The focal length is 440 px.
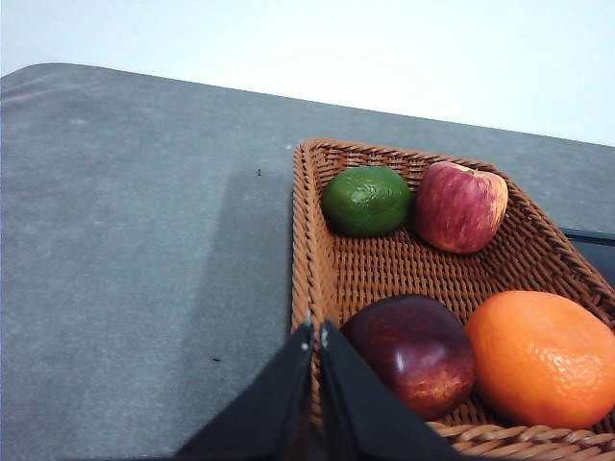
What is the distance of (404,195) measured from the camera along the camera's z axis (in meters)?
0.354

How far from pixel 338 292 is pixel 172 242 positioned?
5.43 inches

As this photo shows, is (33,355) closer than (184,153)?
Yes

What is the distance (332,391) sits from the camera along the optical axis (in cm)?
9.2

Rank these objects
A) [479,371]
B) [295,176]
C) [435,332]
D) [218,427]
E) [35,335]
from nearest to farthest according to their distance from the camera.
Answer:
[218,427]
[435,332]
[479,371]
[35,335]
[295,176]

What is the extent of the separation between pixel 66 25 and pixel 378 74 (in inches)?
18.63

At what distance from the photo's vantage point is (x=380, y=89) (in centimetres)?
71.5

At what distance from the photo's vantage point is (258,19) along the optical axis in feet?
2.130

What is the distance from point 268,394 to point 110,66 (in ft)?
2.407

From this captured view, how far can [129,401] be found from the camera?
0.225m

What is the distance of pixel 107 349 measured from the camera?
25.0 cm

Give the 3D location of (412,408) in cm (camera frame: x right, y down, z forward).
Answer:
(4.0, 7.8, 19.1)

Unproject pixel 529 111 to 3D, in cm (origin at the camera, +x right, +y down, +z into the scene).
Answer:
(35.5, -20.0, 74.3)

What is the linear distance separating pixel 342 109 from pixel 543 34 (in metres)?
0.325

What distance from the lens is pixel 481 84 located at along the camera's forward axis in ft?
2.346

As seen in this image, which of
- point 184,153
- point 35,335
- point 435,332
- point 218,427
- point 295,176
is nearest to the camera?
point 218,427

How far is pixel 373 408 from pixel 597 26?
2.602 ft

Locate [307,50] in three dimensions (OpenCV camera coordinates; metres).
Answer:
(-0.020, -0.278, 0.677)

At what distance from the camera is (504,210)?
34.8cm

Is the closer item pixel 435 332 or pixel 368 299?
pixel 435 332

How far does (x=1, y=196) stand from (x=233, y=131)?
0.880 ft

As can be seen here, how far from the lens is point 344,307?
0.293 metres

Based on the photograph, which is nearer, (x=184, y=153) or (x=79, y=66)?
(x=184, y=153)
